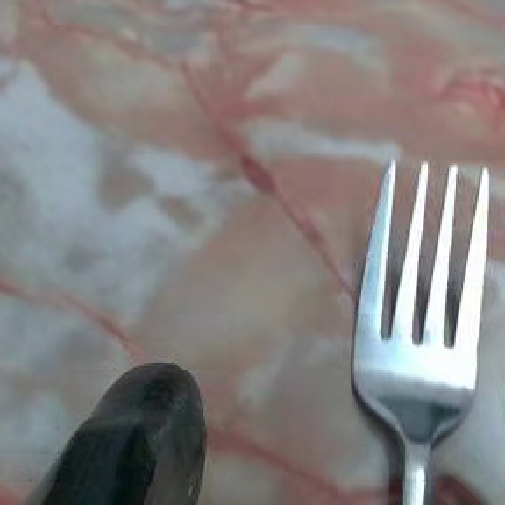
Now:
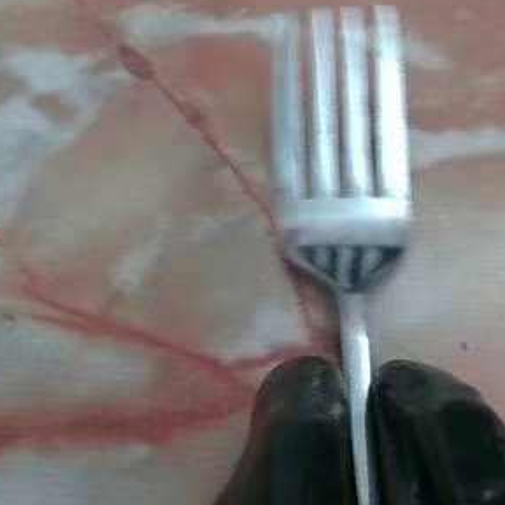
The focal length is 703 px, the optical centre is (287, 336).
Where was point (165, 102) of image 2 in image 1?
[286, 219]
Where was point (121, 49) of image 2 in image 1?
[244, 160]
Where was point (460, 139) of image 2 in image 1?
out of view
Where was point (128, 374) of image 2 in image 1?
[252, 491]
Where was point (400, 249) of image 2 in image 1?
moved
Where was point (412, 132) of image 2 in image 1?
out of view
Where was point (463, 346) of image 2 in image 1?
out of view
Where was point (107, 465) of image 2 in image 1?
out of view
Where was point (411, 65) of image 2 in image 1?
out of view
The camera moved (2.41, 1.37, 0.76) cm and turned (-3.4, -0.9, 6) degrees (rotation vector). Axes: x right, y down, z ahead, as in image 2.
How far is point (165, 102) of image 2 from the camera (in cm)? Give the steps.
Same point in image 1: (286, 219)
Lens distortion: small
Without the rotation = (286, 219) rotated by (3.4, 0.9, -6) degrees = (283, 176)
Disparity in x = 283 - 165 = 118 px
Pixels from centre = 283 - 287 = -4 px
Depth = (focal length * move right - pixels from centre * move ahead) / disparity = (703 * 2.41 - (-4) * 0.76) / 118 = (1694.23 - (-3.04)) / 118 = 1697.27 / 118 = 14.4 cm
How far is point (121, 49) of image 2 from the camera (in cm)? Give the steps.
Same point in image 1: (244, 160)
Lens distortion: small
Without the rotation = (244, 160) rotated by (3.4, 0.9, -6) degrees = (234, 120)
Disparity in x = 234 - 121 = 113 px
Pixels from centre = 234 - 287 = -53 px
Depth = (focal length * move right - pixels from centre * move ahead) / disparity = (703 * 2.41 - (-53) * 0.76) / 113 = (1694.23 - (-40.28)) / 113 = 1734.51 / 113 = 15.3 cm
